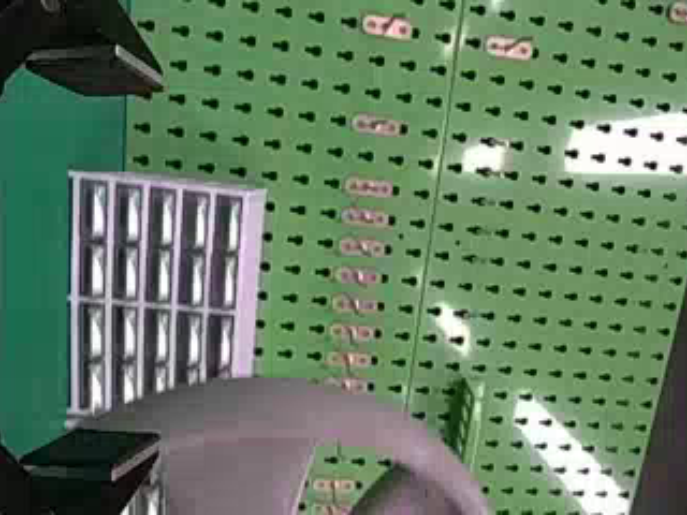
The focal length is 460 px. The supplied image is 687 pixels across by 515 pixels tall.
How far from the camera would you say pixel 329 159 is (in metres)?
0.753

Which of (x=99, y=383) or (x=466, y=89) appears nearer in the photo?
(x=99, y=383)

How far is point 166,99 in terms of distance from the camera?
73.3 centimetres

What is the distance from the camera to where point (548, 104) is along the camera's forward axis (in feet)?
2.432

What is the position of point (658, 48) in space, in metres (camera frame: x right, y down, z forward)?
(0.524, -0.350, 0.726)

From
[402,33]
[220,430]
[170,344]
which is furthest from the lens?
[402,33]

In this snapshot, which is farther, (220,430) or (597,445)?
(597,445)

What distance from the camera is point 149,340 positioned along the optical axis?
64.7 cm

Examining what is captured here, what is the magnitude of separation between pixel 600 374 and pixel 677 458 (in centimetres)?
35.6

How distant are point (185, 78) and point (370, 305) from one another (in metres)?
0.462

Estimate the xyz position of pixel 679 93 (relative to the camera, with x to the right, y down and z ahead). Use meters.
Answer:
(0.574, -0.281, 0.740)

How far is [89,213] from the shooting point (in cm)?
62.0

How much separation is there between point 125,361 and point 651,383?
2.977 ft

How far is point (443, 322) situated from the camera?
80.5cm

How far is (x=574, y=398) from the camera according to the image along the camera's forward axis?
844 millimetres

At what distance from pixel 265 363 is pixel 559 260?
1.790 ft

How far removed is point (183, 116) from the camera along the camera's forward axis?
73.8 cm

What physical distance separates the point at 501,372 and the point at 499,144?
40.7 cm

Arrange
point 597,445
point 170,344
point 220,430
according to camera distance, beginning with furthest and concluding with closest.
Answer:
point 597,445 > point 170,344 > point 220,430

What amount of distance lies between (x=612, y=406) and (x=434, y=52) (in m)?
0.725

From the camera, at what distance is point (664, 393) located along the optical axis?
36.12 inches

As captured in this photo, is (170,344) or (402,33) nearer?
(170,344)

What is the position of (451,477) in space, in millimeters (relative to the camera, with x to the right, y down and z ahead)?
(54, 108, 223)
